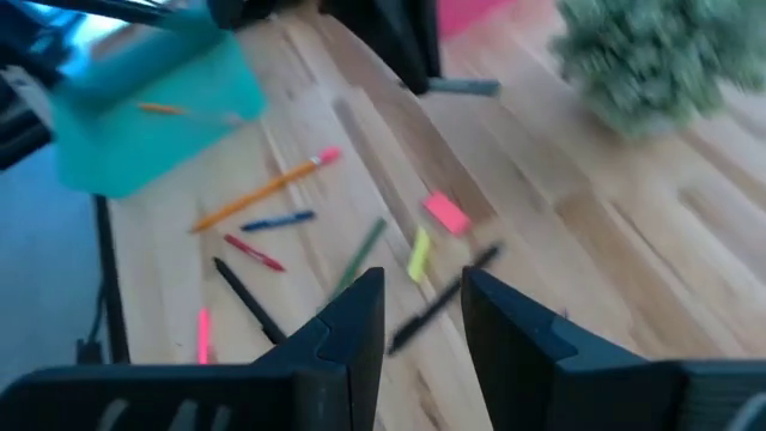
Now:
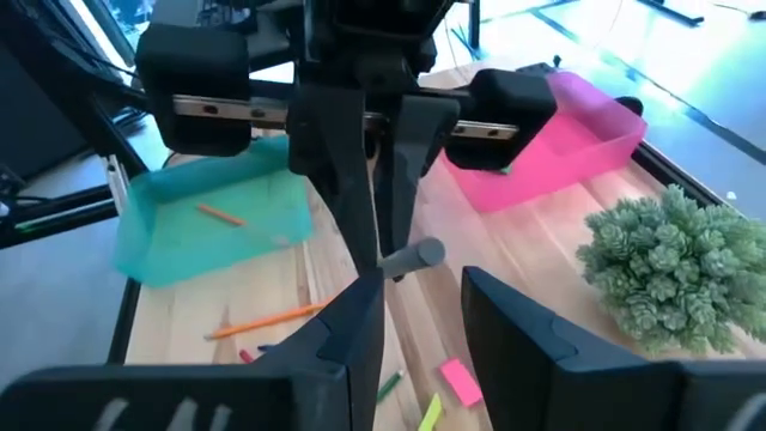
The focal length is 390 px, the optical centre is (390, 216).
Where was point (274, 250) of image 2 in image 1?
[232, 132]
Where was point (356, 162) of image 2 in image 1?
moved
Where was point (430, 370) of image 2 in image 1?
[412, 206]
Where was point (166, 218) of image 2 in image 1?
[111, 127]
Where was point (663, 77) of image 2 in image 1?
out of view
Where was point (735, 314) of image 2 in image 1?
[725, 66]
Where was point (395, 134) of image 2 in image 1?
moved
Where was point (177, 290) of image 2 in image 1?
[146, 195]
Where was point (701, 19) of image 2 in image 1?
out of view
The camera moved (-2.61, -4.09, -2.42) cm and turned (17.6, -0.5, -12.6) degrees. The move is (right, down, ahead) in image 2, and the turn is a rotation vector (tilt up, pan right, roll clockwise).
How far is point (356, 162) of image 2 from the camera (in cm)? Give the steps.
Same point in image 1: it moved, so can't triangulate
Depth ≈ 15.5 cm
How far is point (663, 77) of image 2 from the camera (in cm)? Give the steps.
Same point in image 1: out of view, so can't triangulate
Depth ≈ 230.7 cm
